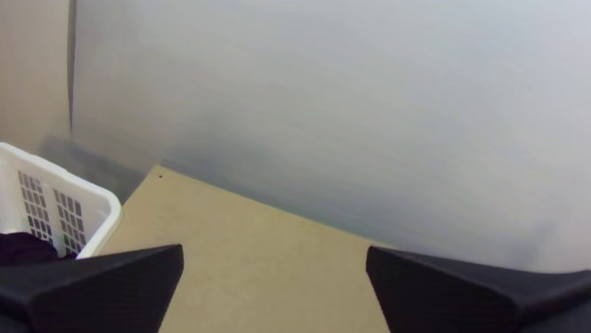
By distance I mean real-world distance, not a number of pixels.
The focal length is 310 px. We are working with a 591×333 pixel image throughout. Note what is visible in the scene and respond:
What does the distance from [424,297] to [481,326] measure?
0.023 metres

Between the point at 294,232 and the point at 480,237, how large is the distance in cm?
51.3

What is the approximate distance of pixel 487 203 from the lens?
652 mm

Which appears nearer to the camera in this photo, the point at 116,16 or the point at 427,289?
the point at 427,289

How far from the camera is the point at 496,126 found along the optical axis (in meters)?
0.560

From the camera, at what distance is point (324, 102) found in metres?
0.600

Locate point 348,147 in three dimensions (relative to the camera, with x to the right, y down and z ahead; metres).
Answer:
(0.110, -0.038, 0.640)

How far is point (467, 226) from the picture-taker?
692mm

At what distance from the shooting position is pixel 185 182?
1.854 ft

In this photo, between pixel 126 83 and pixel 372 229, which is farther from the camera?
pixel 372 229

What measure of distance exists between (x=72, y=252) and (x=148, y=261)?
65.0 cm

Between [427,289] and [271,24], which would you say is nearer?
[427,289]

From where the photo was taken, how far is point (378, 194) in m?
0.687

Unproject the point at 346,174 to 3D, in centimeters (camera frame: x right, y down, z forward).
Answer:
(11.1, 1.6, 67.2)

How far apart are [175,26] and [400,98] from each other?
1.540 ft

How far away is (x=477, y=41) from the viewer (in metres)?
0.485

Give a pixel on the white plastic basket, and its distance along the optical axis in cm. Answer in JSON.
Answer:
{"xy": [101, 200], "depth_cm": 45.3}

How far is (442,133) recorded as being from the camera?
59.1 cm
